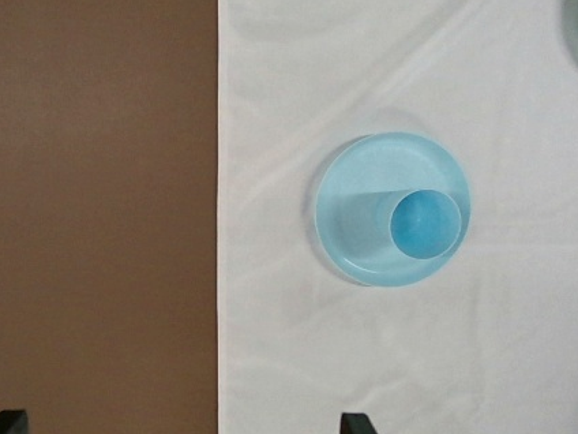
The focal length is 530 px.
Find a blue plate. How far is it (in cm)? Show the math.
Location: (386, 161)
Opposite edges: (315, 209), (469, 209)
Size in pixels = 469 - 315 = 154 px
True size ≈ 18.6 cm
Depth = focal length × true size / size in pixels = 530 × 18.6 / 154 = 64.0 cm
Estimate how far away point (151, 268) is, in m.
0.654
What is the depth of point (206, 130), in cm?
62.5
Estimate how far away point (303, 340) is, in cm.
66.7
